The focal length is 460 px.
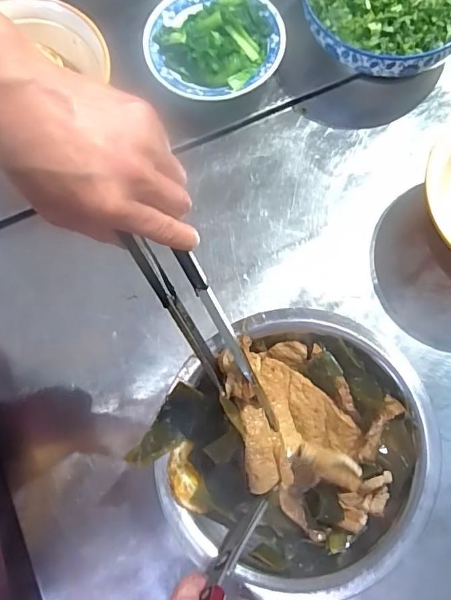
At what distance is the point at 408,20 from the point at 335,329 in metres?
0.379

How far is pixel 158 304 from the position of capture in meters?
0.556

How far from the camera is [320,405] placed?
0.454 m

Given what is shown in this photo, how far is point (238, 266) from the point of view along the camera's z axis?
55.2 centimetres

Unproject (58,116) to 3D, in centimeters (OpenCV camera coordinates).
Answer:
(-8.7, -9.9, 27.3)

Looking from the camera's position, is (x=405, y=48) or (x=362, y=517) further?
(x=405, y=48)

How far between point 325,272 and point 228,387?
199 millimetres

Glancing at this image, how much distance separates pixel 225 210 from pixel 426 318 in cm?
27.4

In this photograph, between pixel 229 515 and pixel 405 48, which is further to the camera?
pixel 405 48

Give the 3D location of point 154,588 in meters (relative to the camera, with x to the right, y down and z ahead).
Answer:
(-0.066, 0.289, 0.462)

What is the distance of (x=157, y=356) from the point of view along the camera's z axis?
542mm

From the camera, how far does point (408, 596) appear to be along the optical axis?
16.56 inches

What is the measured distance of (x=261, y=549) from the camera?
1.391 ft

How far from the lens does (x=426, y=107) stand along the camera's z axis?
1.841ft

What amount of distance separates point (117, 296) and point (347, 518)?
0.350m

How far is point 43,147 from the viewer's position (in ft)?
0.880

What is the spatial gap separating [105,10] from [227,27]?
230 millimetres

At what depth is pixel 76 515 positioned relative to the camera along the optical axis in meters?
0.504

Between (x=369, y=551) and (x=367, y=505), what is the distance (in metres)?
0.039

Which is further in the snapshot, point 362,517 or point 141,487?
point 141,487

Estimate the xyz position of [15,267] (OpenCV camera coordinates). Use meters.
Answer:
(-0.234, -0.035, 0.581)
